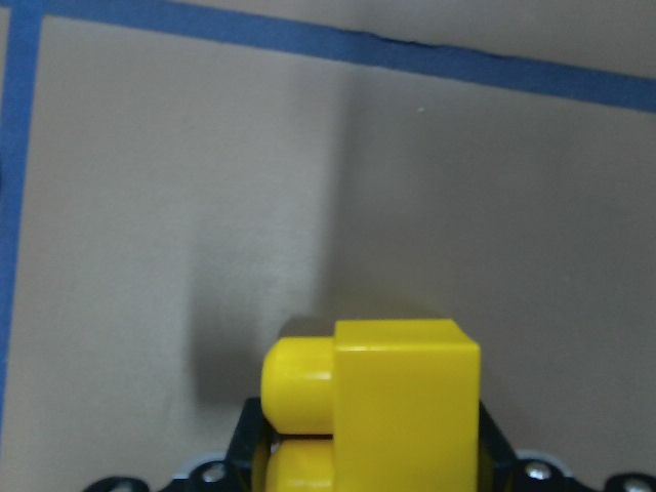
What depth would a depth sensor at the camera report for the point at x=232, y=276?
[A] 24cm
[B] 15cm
B
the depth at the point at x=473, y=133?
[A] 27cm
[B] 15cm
B
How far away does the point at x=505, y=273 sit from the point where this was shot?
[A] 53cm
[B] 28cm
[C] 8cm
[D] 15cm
D
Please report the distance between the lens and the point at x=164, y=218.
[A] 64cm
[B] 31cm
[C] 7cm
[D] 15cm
D
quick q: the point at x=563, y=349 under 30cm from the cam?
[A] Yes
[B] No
A
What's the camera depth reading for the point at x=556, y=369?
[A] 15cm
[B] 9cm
A
